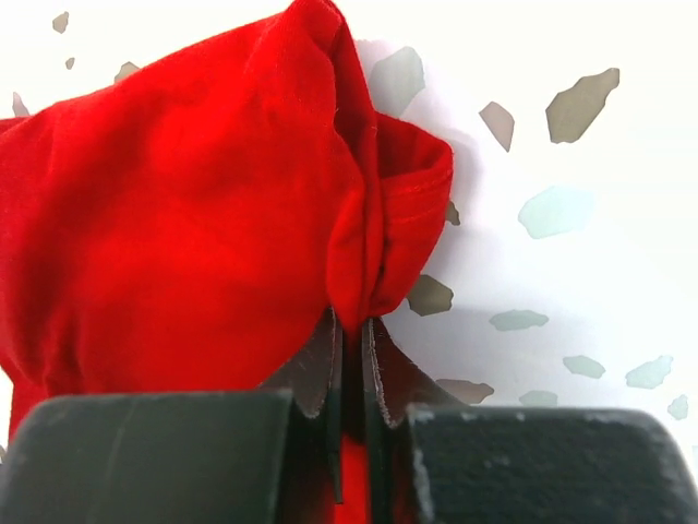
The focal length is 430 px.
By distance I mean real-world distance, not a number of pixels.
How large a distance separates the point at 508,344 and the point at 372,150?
0.074m

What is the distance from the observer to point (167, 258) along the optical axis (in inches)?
6.01

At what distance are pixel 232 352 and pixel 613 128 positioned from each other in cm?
13.9

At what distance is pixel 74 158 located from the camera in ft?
0.468

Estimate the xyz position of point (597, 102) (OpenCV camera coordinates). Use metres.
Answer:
(0.060, -0.042, 0.106)

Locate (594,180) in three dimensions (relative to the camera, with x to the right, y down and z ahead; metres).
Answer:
(0.063, -0.023, 0.112)

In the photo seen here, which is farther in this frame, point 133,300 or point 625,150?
point 133,300

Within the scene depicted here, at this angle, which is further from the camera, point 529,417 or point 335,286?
point 335,286

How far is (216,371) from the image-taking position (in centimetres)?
16.3

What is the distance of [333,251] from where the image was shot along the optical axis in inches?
4.86

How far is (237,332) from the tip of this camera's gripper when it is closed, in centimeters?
4.3

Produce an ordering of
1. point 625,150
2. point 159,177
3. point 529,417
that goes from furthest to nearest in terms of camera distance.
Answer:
1. point 159,177
2. point 625,150
3. point 529,417

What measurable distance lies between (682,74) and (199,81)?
0.128m

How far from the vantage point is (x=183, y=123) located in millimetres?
133

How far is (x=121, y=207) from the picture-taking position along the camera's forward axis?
5.99 inches

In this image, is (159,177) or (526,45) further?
(159,177)

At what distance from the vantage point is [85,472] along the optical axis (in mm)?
30

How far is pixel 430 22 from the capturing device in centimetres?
11.4

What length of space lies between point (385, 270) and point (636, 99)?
7.7 cm

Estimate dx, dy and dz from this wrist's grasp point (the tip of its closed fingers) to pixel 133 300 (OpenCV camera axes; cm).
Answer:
(-8.4, -0.6, 1.3)

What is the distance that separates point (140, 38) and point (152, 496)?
16.6cm

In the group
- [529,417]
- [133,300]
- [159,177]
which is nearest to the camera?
[529,417]

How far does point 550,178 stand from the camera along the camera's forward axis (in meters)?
0.116

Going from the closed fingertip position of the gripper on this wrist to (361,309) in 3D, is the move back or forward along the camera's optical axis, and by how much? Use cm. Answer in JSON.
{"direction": "back", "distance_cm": 2.2}

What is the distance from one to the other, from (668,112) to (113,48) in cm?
17.7

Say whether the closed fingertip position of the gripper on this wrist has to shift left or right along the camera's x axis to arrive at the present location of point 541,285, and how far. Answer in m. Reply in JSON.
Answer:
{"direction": "right", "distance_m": 0.056}

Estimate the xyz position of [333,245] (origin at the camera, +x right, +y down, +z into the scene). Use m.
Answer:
(-0.007, -0.007, 0.123)
